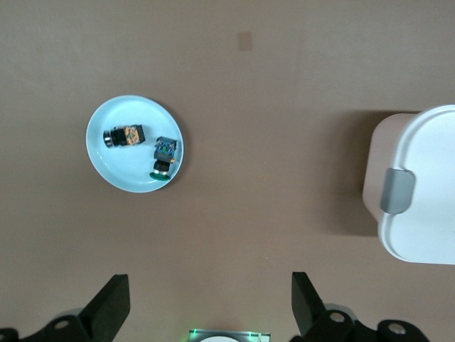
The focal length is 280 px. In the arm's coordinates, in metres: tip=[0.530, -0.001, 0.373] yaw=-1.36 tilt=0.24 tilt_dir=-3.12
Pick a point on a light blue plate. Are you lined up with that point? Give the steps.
Light blue plate: at (125, 167)
Where the gripper would land: (233, 143)
Offset right in the picture: about -0.213 m
Offset up in the picture: about -0.043 m
Picture right, in the arm's axes = (cos(yaw), sin(yaw)) = (cos(-1.36), sin(-1.36)) = (0.209, -0.978)
Picture up, in the arm's axes = (-sin(yaw), cos(yaw)) = (0.978, 0.209)
Move = offset right * picture right + offset up * picture up = -0.213 * (0.209, -0.978) + (-0.043) * (0.978, 0.209) = (-0.087, 0.199) m
New position = tip + move = (0.530, -0.001) + (-0.087, 0.199) = (0.443, 0.198) m
Distance to move = sqrt((-0.087)^2 + 0.199^2) = 0.217 m
Lined up (within 0.02 m)? 0.217 >= 0.02, so no
